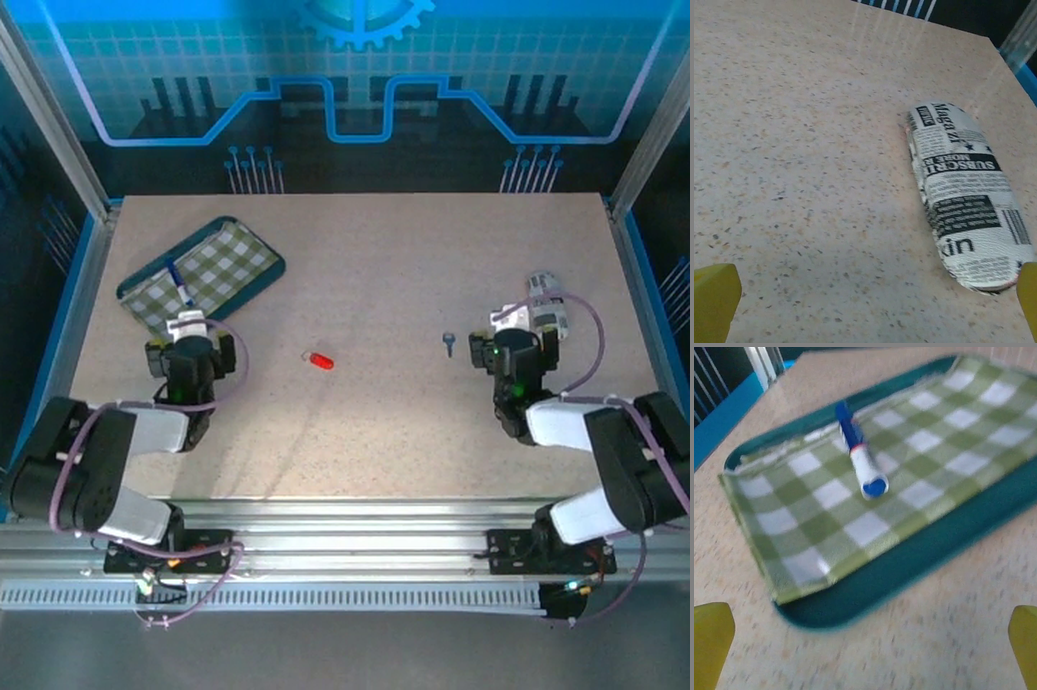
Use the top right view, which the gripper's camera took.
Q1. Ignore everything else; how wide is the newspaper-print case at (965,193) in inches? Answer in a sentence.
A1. A gripper closing on the newspaper-print case at (965,193) needs an opening of about 2.4 inches.

